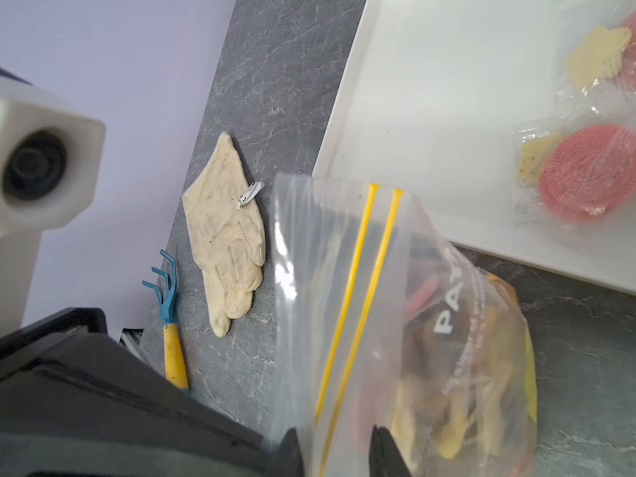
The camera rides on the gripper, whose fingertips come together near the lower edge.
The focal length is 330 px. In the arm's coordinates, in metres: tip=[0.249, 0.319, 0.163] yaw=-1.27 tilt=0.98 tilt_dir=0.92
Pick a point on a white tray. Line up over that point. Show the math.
White tray: at (451, 64)
Spot straight below the gripper: (495, 404)
Gap right in the image ≈ -0.002 m
Gap up in the image ≈ 0.232 m
Image right, in the arm's axes = (cos(yaw), sin(yaw)) = (cos(-1.27), sin(-1.27)) = (0.296, -0.955)
Image up, in the arm's axes = (-sin(yaw), cos(yaw)) = (0.955, 0.296)
Move = gap right · image right + gap up · image up = -0.002 · (0.296, -0.955) + 0.232 · (0.955, 0.296) = (0.221, 0.071) m
Target = tip + move = (0.249, 0.319) + (0.221, 0.071) = (0.470, 0.390) m
Length of the move = √(0.221² + 0.071²) = 0.232 m
Lined up already (within 0.02 m)? 0.232 ≥ 0.02, so no
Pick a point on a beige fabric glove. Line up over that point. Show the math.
Beige fabric glove: at (226, 229)
Spot straight below the gripper: (495, 404)
Gap right in the image ≈ -0.296 m
Gap up in the image ≈ 0.173 m
Image right, in the arm's axes = (cos(yaw), sin(yaw)) = (cos(-1.27), sin(-1.27)) = (0.296, -0.955)
Image up, in the arm's axes = (-sin(yaw), cos(yaw)) = (0.955, 0.296)
Move = gap right · image right + gap up · image up = -0.296 · (0.296, -0.955) + 0.173 · (0.955, 0.296) = (0.078, 0.334) m
Target = tip + move = (0.249, 0.319) + (0.078, 0.334) = (0.327, 0.653) m
Length of the move = √(0.078² + 0.334²) = 0.343 m
Lined up already (within 0.02 m)? 0.343 ≥ 0.02, so no
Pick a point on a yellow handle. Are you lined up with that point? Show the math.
Yellow handle: at (173, 360)
Spot straight below the gripper: (495, 404)
Gap right in the image ≈ -0.393 m
Gap up in the image ≈ 0.022 m
Image right, in the arm's axes = (cos(yaw), sin(yaw)) = (cos(-1.27), sin(-1.27)) = (0.296, -0.955)
Image up, in the arm's axes = (-sin(yaw), cos(yaw)) = (0.955, 0.296)
Move = gap right · image right + gap up · image up = -0.393 · (0.296, -0.955) + 0.022 · (0.955, 0.296) = (-0.095, 0.382) m
Target = tip + move = (0.249, 0.319) + (-0.095, 0.382) = (0.154, 0.701) m
Length of the move = √((-0.095)² + 0.382²) = 0.394 m
Lined up (within 0.02 m)? 0.394 ≥ 0.02, so no
